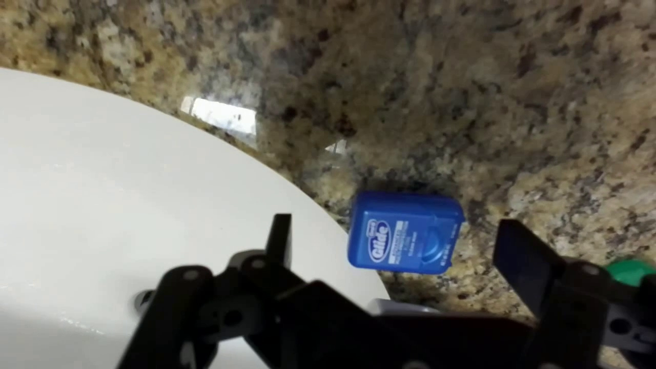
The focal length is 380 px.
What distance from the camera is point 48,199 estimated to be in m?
0.20

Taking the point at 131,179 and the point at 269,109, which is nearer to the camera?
the point at 269,109

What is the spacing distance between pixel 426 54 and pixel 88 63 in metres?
0.14

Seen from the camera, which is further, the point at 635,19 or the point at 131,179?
the point at 131,179

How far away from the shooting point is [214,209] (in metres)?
0.20

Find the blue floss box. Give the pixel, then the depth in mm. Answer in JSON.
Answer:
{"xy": [407, 233], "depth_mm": 177}

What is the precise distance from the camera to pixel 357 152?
17.6 centimetres

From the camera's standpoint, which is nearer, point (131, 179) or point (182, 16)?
point (182, 16)

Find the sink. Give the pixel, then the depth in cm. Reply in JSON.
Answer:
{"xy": [128, 179], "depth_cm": 18.9}

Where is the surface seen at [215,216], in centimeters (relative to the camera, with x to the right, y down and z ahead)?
(-6.0, 1.6, 20.1)

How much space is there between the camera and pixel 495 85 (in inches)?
6.33

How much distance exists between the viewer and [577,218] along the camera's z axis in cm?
19.2

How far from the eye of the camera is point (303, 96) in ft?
0.54

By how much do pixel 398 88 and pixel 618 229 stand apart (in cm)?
14.1

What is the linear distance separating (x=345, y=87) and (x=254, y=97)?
40 mm

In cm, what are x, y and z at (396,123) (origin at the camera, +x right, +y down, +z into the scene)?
(3.1, -2.8, 16.9)

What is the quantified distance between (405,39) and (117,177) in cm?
15.2

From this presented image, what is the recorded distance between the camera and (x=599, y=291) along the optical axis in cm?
10.5

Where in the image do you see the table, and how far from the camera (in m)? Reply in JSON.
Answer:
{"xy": [512, 92], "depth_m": 0.162}

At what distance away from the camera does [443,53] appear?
15.5cm
